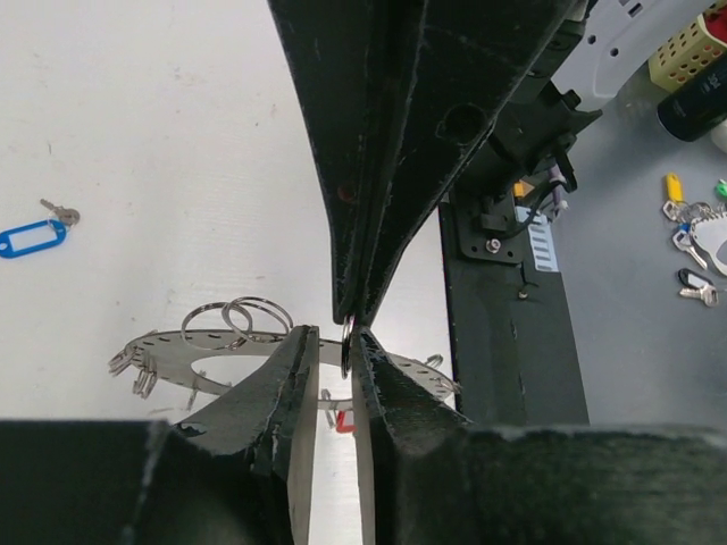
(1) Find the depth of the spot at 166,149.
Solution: 42 centimetres
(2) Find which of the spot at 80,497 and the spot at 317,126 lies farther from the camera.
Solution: the spot at 317,126
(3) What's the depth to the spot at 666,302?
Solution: 55 centimetres
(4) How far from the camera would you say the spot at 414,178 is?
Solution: 11 centimetres
